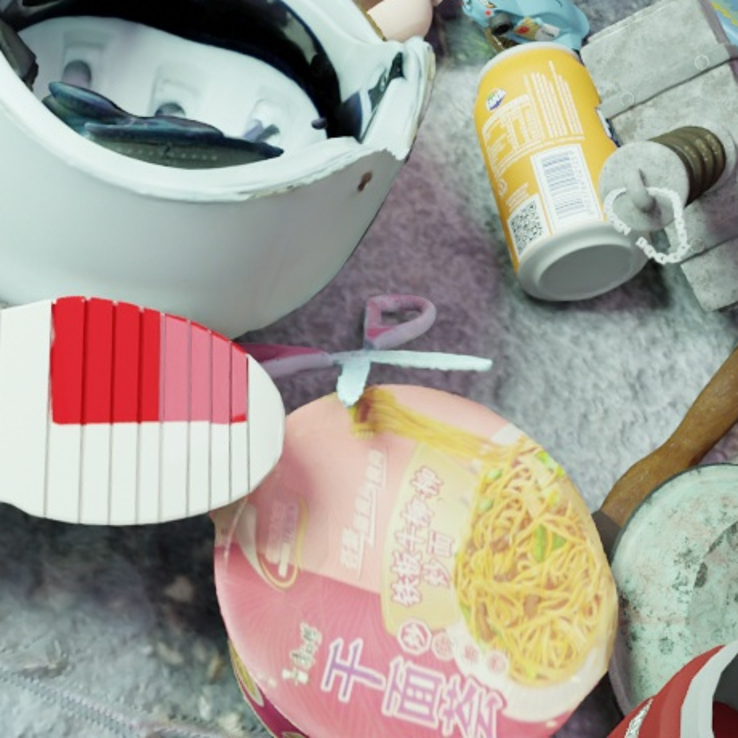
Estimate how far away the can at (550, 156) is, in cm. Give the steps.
Edges: (519, 44), (590, 299)
Real span ≈ 15.4 cm
Span in pixels = √((590 − 519)² + (299 − 44)²) = 265 px
Focal length ≈ 1470 px
Depth = focal length × real span / span in pixels = 1470 × 15.4 / 265 = 85.4 cm
